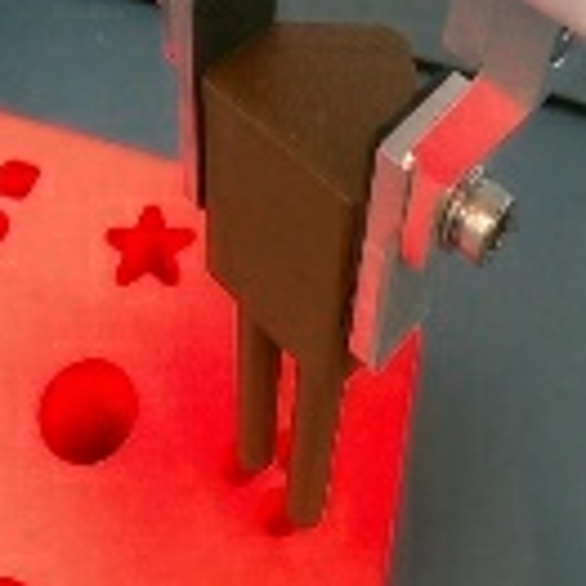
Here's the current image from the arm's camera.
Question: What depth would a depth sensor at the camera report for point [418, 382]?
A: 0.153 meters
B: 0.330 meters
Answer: B

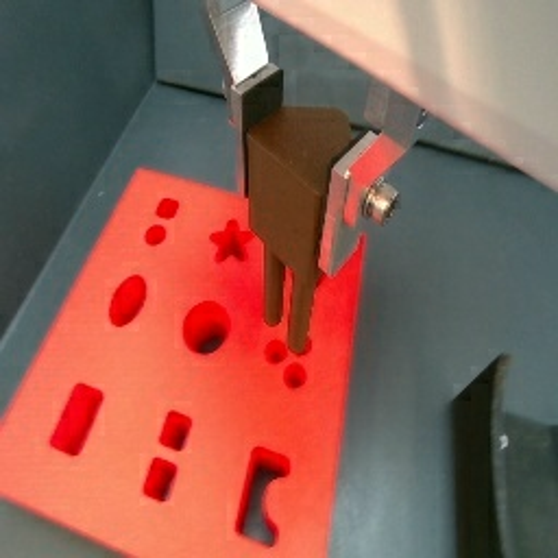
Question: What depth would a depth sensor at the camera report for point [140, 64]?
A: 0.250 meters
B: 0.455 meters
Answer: B

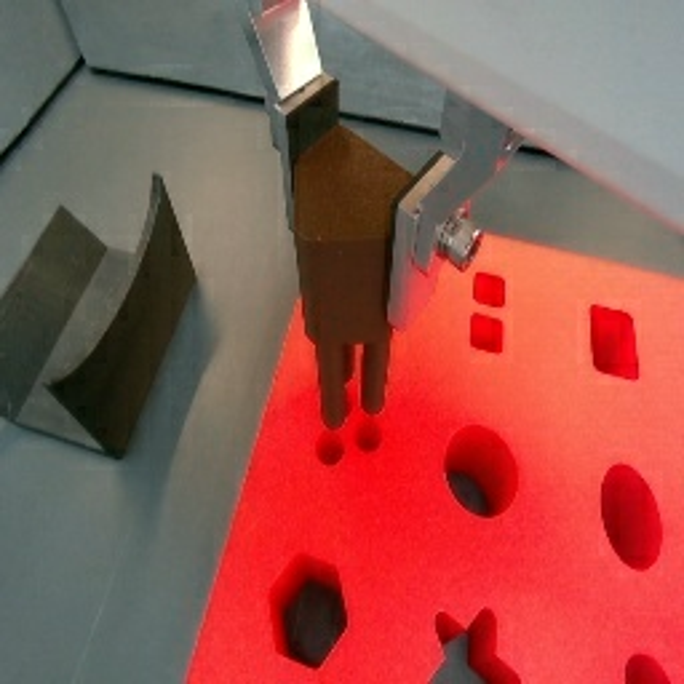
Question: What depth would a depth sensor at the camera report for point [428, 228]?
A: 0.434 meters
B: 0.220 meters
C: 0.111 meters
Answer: C

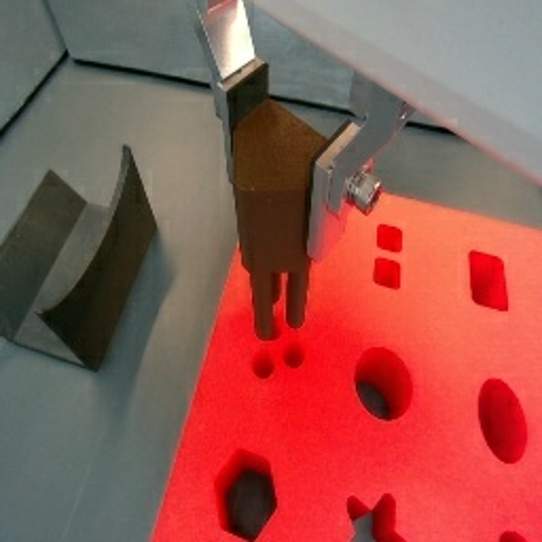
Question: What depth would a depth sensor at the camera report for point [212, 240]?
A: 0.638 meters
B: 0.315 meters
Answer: B

